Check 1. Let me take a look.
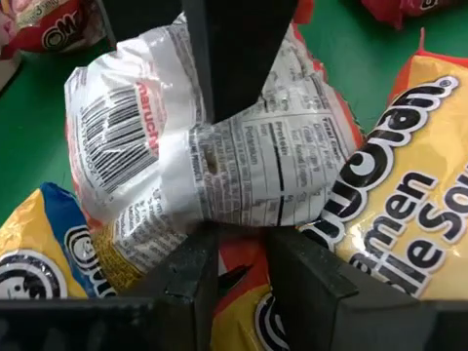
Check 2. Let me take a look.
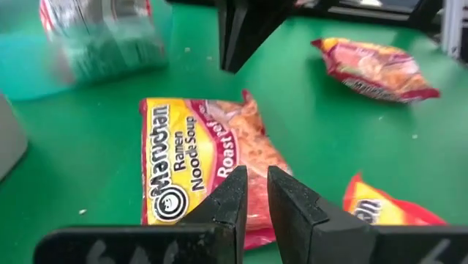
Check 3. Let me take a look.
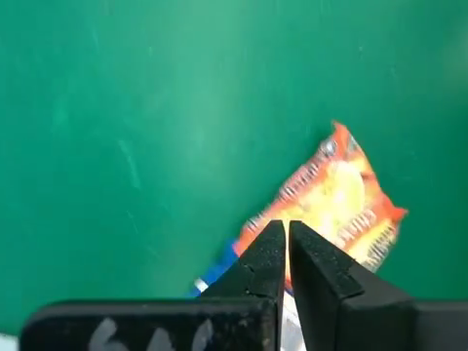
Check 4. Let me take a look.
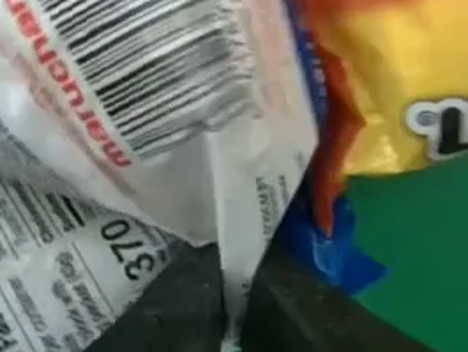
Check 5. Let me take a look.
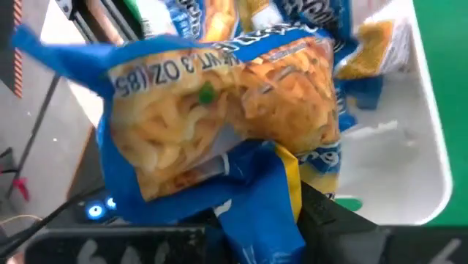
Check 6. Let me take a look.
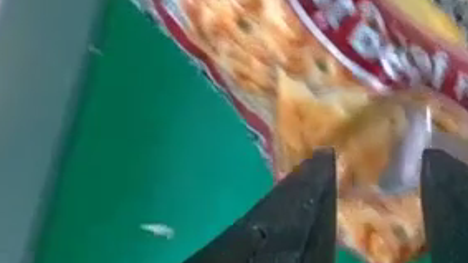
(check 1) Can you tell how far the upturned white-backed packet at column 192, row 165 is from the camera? I'd estimate 80 millimeters.
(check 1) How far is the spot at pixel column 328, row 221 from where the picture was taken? The camera is 84 millimeters from the spot at pixel column 328, row 221.
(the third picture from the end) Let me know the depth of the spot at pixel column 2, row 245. Roughly 95 millimeters.
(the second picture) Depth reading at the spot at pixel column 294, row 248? Maybe 72 millimeters.
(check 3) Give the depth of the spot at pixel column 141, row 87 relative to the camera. I'd estimate 229 millimeters.
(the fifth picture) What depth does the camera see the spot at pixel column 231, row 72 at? It's roughly 73 millimeters from the lens.
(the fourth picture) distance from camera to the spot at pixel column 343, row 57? 88 millimeters.
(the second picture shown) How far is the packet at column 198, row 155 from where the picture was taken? That's 168 millimeters.
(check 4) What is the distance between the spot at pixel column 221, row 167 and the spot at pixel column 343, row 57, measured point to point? Around 25 millimeters, point to point.
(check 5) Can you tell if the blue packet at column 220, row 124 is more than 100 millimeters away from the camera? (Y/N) N
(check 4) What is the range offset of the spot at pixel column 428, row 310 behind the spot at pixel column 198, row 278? The spot at pixel column 428, row 310 sits 63 millimeters further back.
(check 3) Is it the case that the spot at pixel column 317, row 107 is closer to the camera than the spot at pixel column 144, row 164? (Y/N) N
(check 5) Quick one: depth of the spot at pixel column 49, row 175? I'd say 2424 millimeters.
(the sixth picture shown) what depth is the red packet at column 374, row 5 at Roughly 110 millimeters from the viewpoint.
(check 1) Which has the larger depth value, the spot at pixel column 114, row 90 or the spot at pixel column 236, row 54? The farther one is the spot at pixel column 114, row 90.
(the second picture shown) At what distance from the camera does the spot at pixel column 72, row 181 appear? I'd estimate 181 millimeters.
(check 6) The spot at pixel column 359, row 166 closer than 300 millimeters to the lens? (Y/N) Y
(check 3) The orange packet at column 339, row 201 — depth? Around 233 millimeters.
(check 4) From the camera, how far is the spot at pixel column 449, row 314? It's 147 millimeters away.
